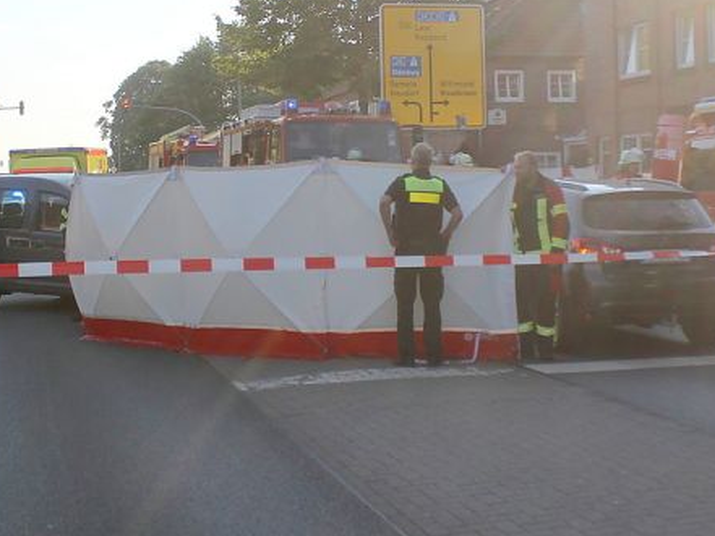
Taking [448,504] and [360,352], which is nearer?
[448,504]

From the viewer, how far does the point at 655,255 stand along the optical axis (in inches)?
437

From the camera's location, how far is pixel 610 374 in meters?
10.2

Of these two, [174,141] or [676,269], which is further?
[174,141]

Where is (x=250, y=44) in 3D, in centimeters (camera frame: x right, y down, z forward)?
(-387, -809, 4432)

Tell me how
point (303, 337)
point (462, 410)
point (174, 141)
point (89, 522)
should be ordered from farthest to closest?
point (174, 141), point (303, 337), point (462, 410), point (89, 522)

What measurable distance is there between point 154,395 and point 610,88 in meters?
28.6

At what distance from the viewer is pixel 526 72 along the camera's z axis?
48917 millimetres

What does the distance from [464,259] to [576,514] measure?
200 inches

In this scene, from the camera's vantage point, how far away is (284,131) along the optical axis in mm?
20204

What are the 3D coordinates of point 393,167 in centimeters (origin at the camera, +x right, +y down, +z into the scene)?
(32, -92, 1128)

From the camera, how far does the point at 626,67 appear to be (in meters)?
35.2

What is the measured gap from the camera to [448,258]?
10.6 meters

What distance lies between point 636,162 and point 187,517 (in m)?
20.9

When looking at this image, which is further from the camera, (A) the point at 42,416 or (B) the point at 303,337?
(B) the point at 303,337

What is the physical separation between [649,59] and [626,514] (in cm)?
2987

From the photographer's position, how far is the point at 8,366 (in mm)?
11114

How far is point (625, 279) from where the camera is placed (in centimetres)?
1105

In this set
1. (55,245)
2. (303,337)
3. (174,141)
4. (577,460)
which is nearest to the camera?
(577,460)

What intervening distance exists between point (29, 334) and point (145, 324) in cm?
203

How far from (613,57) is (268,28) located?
1328 cm

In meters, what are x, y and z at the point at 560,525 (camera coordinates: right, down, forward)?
(0.91, 1.17, 5.73)

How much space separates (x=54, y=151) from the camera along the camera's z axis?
115 feet
